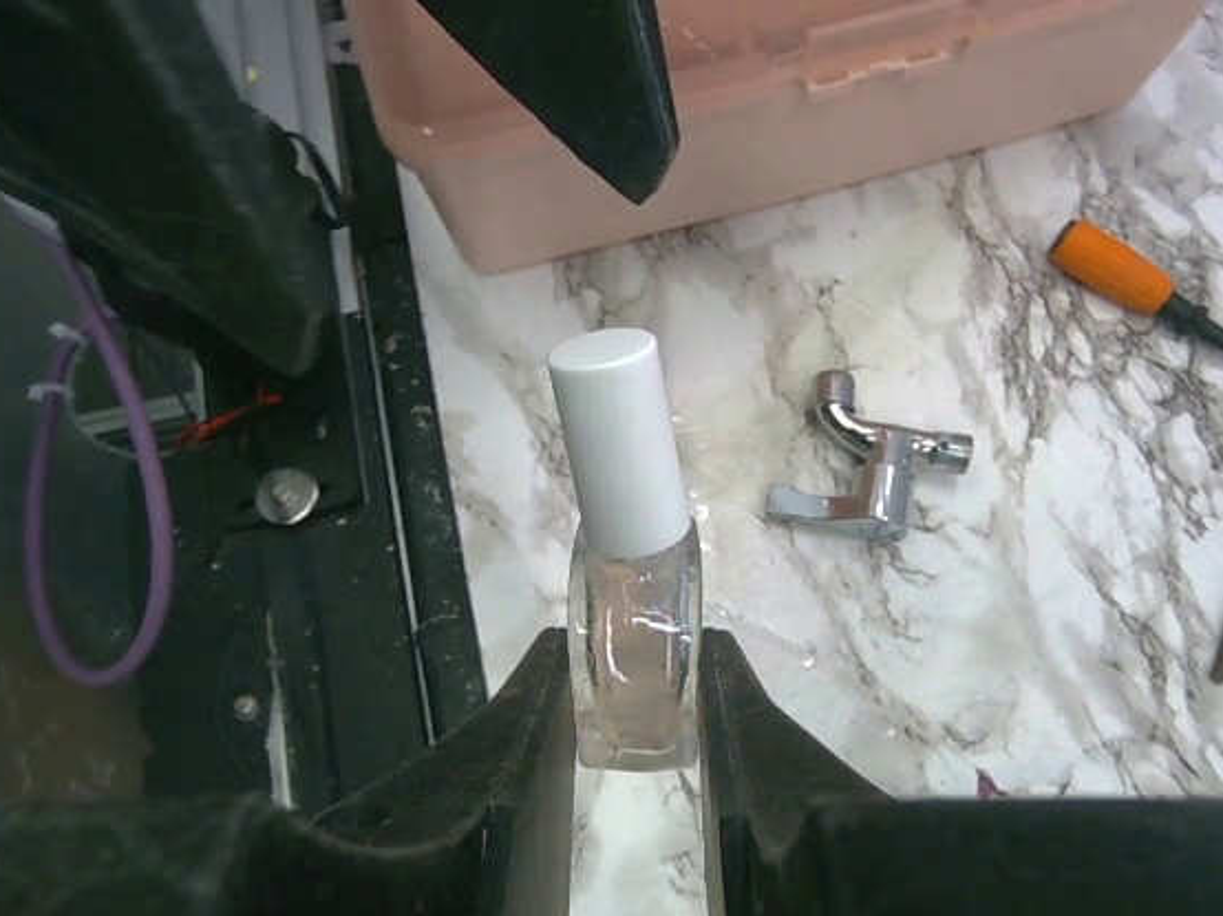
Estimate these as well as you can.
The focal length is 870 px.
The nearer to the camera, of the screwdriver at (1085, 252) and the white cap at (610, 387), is the white cap.
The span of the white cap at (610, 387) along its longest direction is 33 mm.
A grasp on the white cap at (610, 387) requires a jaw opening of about 15 mm.
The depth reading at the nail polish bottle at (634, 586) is 129 mm.
